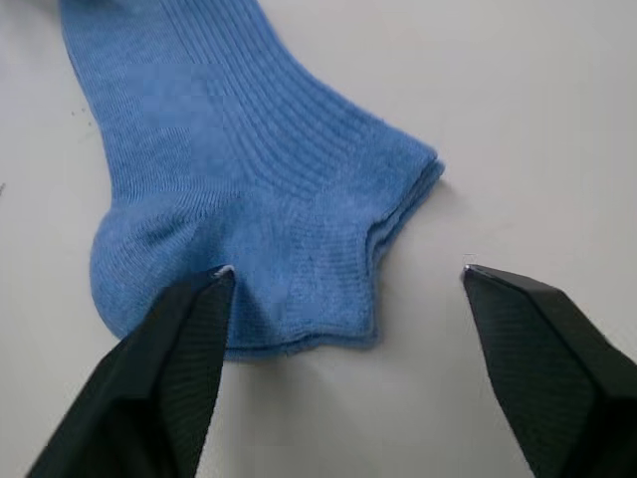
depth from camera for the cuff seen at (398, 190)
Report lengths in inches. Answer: 4.3 in
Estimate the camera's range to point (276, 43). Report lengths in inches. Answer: 5.8 in
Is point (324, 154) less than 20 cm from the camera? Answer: Yes
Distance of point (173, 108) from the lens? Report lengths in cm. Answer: 13.8 cm
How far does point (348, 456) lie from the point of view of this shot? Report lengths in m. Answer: 0.095 m
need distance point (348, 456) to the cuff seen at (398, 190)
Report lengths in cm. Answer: 7.0 cm
